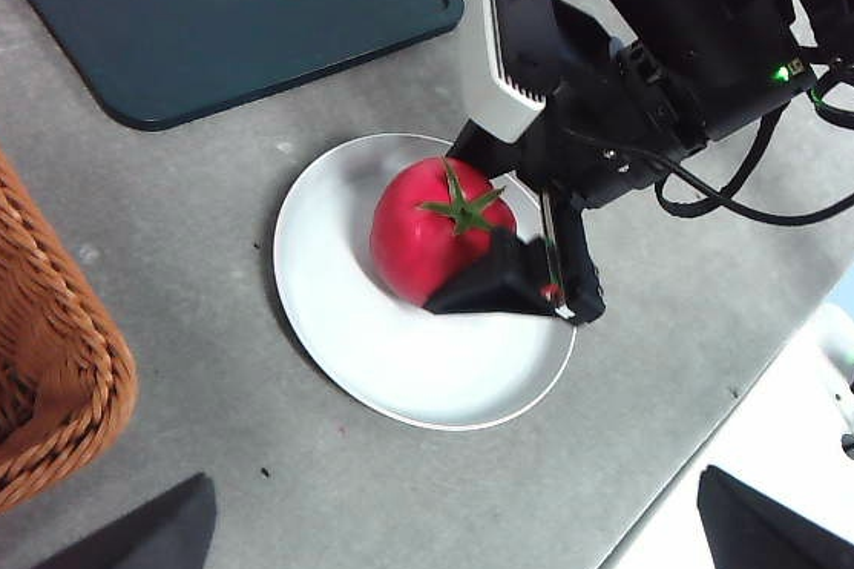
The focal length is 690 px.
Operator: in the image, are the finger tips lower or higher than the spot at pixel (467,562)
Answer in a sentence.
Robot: The finger tips are higher in the image.
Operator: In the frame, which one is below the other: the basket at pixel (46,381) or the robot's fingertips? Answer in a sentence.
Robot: The robot's fingertips appear below the basket at pixel (46,381) in the frame.
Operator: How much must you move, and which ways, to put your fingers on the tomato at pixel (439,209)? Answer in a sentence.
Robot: Seen from the gripper's frame, the fingertips reach the tomato at pixel (439,209) by moving 0.011 m to the left, 0.003 m up and 0.233 m forward.
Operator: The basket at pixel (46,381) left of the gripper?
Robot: yes
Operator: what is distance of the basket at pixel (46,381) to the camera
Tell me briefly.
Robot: The depth of the basket at pixel (46,381) is 0.288 m.
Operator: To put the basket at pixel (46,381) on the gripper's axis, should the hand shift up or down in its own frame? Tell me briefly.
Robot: It's down in the gripper's frame.
